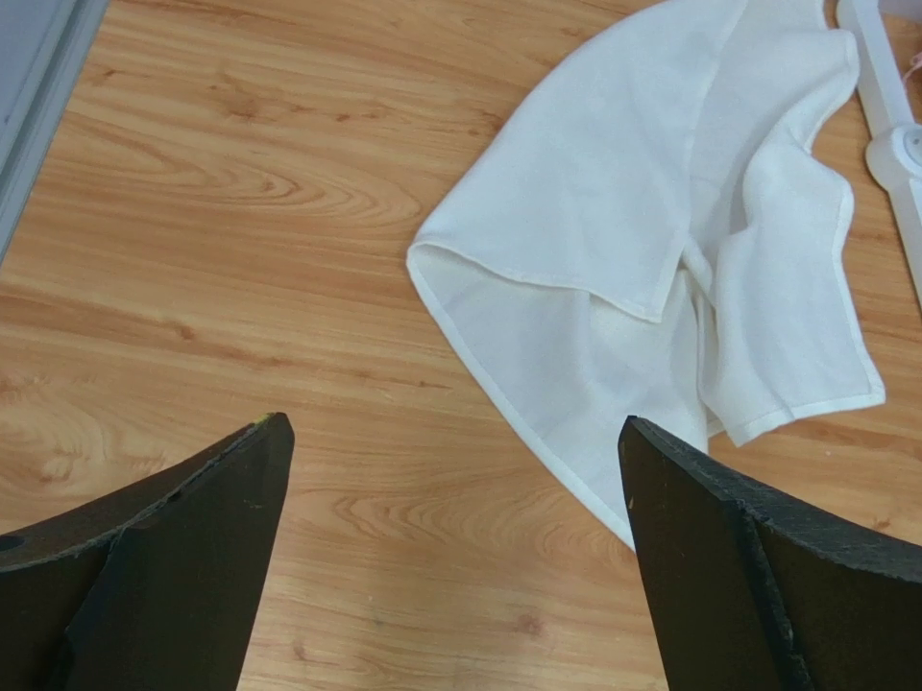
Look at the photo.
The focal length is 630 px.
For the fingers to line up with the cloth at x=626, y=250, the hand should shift 0.123m to the right.
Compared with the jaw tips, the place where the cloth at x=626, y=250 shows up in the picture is higher.
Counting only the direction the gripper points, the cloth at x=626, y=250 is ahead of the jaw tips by 0.272m.
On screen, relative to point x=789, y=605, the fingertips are higher.
